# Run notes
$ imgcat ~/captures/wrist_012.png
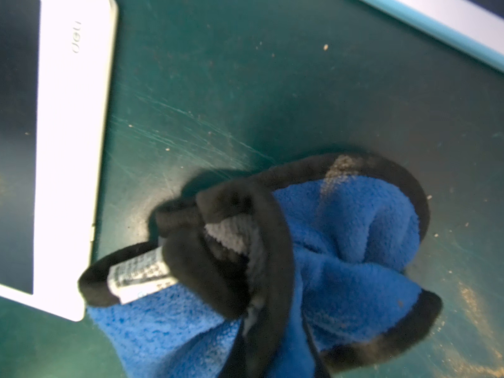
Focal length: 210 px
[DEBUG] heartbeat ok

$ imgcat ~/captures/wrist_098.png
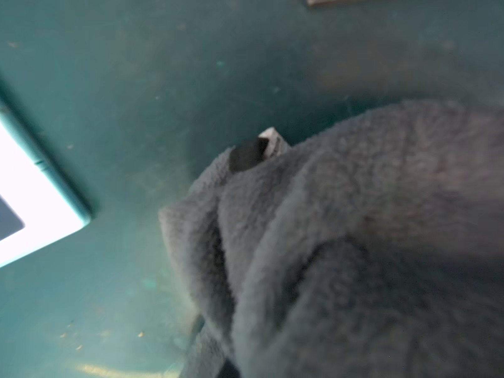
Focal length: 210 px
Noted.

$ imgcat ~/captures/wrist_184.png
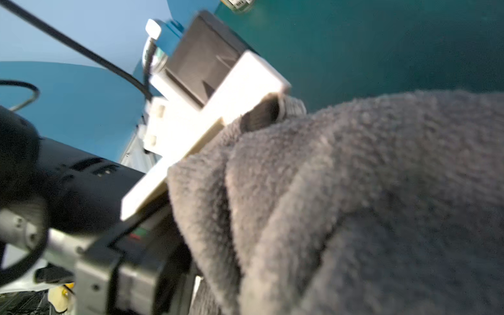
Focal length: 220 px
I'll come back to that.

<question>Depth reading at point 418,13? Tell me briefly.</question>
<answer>About 7.2 inches.</answer>
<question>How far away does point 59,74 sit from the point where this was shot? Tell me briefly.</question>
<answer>16.8 inches from the camera.</answer>
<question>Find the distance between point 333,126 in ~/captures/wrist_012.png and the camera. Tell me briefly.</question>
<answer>3.5 inches or so.</answer>
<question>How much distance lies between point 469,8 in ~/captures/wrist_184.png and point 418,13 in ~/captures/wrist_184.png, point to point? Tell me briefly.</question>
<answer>About 1.5 inches, straight-line.</answer>
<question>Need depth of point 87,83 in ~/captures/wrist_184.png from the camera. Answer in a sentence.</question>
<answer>That's 17.9 inches.</answer>
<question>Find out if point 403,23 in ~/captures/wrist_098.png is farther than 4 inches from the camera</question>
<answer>no</answer>
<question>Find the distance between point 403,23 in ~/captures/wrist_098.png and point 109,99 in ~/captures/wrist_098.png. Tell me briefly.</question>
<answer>Around 4.1 inches.</answer>
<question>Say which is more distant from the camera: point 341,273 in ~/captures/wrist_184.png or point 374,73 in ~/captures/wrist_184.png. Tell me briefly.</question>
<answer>Point 374,73 in ~/captures/wrist_184.png, by depth.</answer>
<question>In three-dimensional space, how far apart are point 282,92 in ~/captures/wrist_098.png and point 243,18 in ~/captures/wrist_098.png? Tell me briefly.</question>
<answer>About 1.0 inches apart.</answer>
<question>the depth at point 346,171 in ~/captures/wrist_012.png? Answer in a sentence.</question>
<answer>Point 346,171 in ~/captures/wrist_012.png sits about 3.4 inches away.</answer>
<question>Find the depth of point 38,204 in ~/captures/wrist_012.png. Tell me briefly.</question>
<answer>Close to 4.6 inches.</answer>
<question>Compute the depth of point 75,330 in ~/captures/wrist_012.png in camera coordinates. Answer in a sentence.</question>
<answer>It's roughly 5.7 inches from the lens.</answer>
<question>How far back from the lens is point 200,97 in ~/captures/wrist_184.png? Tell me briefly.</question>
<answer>About 3.5 inches from the camera.</answer>
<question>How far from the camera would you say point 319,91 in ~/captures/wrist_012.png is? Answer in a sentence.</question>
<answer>I'd say 3.4 inches.</answer>
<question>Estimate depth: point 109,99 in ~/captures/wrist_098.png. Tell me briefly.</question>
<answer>Around 3.3 inches.</answer>
